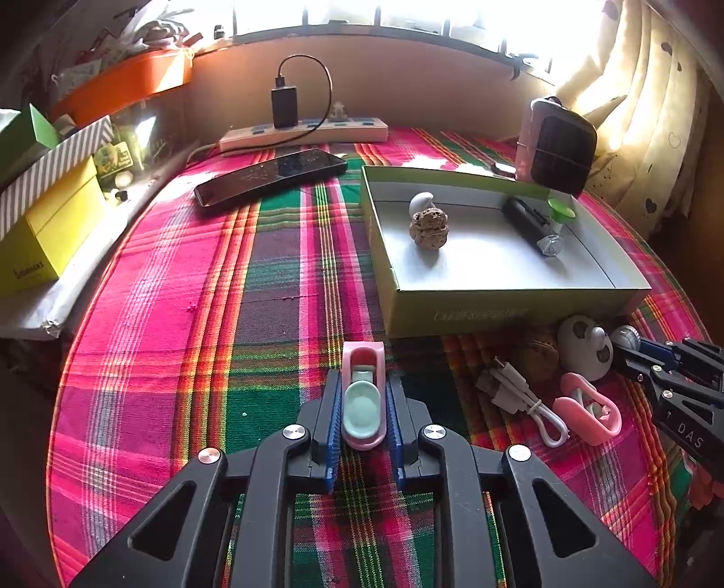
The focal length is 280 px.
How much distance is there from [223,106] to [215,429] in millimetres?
578

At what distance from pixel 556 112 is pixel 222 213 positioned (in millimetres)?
395

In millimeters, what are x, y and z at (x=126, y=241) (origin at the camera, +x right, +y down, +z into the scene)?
(-234, -66, 199)

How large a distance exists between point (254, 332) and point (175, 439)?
73 mm

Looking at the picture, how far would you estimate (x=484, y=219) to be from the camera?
23.0cm

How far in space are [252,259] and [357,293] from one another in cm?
8.1

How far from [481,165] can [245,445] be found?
1.392ft

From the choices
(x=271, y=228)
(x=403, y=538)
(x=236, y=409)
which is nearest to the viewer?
(x=403, y=538)

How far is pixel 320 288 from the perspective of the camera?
16.8cm

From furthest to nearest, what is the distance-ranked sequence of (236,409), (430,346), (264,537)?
(430,346), (236,409), (264,537)

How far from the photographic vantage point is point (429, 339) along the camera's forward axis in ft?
0.48

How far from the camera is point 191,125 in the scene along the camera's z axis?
0.40 m

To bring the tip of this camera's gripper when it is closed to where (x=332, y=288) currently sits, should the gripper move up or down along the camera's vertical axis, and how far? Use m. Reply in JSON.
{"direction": "up", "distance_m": 0.046}

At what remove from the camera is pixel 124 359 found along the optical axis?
0.407 feet

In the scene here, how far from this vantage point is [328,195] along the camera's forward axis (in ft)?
0.79

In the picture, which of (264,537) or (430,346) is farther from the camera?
(430,346)

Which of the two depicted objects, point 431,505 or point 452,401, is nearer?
point 431,505

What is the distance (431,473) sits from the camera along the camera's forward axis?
64 millimetres

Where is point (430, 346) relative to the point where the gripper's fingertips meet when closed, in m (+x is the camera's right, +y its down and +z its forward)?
(0.036, -0.014, 0.014)

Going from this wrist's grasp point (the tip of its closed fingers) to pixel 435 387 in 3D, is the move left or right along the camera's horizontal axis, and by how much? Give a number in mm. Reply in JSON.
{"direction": "right", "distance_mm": 36}

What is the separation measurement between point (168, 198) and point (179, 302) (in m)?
0.19

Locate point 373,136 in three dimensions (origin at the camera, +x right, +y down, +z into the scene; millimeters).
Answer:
(16, -256, 362)

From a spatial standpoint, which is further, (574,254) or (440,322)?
(574,254)

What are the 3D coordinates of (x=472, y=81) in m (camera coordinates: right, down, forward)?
(0.229, -0.470, 0.403)

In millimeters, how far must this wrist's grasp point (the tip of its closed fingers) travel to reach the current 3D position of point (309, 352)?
30

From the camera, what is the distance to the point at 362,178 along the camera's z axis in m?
0.20

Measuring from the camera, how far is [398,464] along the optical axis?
0.226ft
